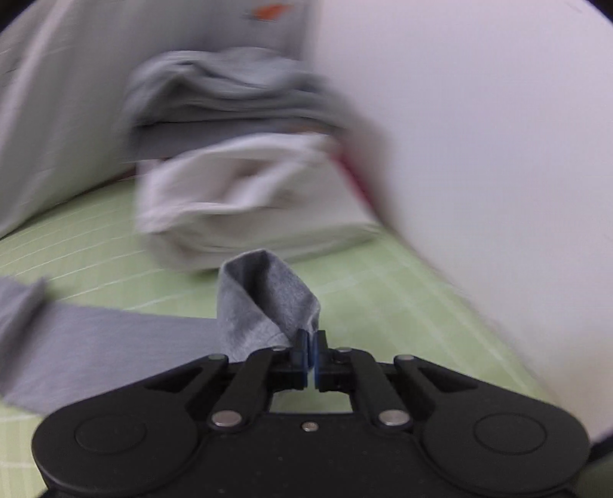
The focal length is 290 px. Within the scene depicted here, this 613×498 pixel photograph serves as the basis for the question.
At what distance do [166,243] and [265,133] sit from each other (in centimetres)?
12.8

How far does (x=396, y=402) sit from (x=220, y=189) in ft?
0.692

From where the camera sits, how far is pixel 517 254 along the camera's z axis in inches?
7.99

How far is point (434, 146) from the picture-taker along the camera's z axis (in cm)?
25.7

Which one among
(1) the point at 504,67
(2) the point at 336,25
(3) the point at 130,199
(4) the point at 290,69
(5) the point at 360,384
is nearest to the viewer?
(5) the point at 360,384

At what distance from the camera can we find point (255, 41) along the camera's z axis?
353 mm

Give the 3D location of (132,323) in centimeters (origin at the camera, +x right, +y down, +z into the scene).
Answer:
(-15.6, 5.2, 20.5)

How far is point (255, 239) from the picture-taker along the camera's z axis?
25.8 cm

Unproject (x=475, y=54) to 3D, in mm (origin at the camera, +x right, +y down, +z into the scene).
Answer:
(143, -184, 169)

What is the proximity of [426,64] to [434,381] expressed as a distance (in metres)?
0.291

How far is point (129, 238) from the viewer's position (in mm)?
300

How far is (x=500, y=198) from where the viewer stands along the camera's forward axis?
207 millimetres

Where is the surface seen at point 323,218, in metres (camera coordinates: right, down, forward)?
(0.009, -0.043, 0.277)

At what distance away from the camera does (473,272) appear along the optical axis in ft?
0.837

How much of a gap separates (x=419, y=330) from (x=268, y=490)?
0.204 meters

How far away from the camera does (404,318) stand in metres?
0.225

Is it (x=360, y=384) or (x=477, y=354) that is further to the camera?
(x=477, y=354)

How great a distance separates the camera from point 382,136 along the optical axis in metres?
0.322

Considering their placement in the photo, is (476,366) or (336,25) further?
(336,25)

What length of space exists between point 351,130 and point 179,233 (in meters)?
0.277

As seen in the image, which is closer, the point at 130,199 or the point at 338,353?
the point at 338,353

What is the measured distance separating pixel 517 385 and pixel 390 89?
0.331 metres

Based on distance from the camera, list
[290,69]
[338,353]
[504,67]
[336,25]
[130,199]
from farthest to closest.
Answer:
[130,199] > [336,25] > [290,69] > [504,67] > [338,353]
